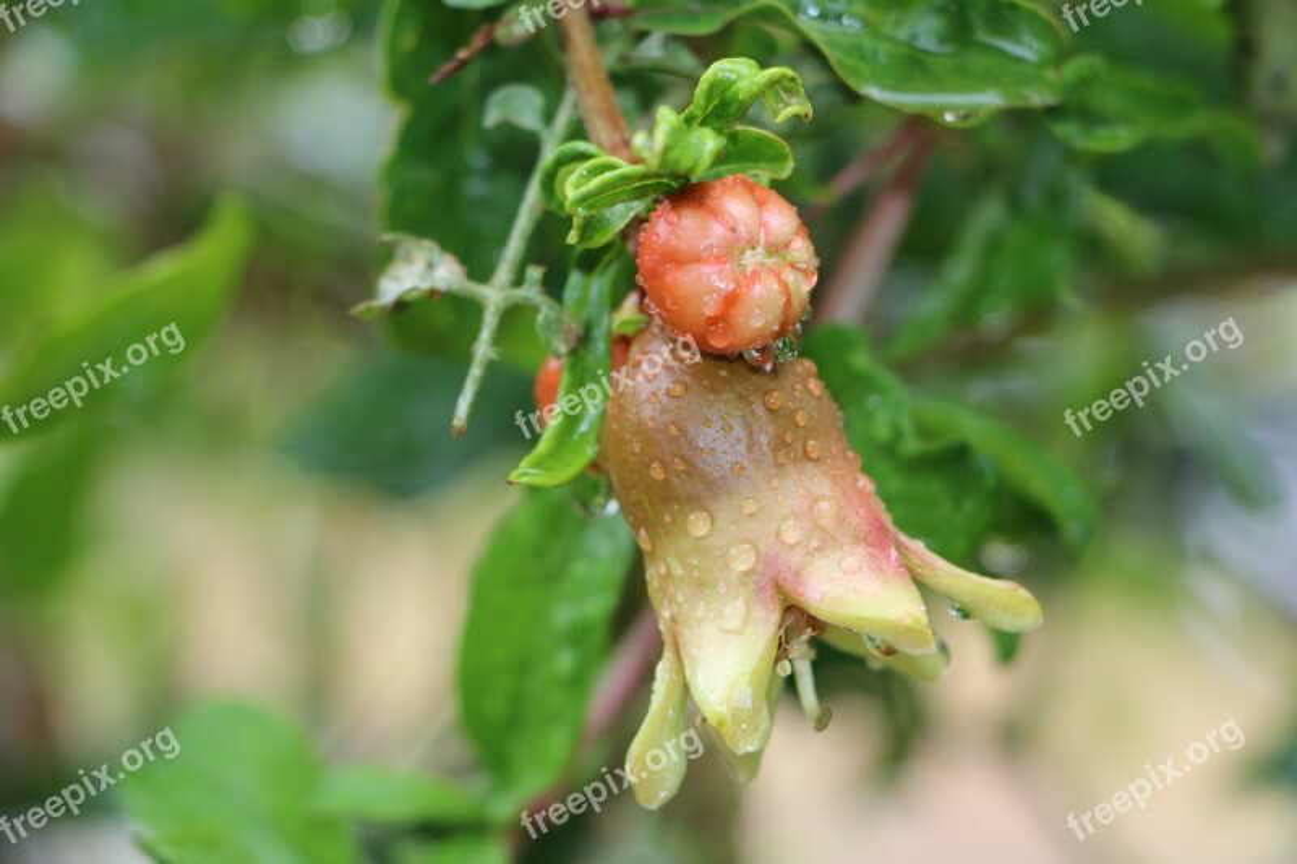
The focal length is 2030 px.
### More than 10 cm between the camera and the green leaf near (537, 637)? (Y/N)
Y

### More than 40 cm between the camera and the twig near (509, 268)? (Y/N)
N

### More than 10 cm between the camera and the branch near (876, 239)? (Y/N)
Y

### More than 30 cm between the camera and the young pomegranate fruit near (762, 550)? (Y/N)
N

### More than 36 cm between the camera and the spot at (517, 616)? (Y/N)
N

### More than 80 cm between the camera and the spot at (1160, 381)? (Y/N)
N

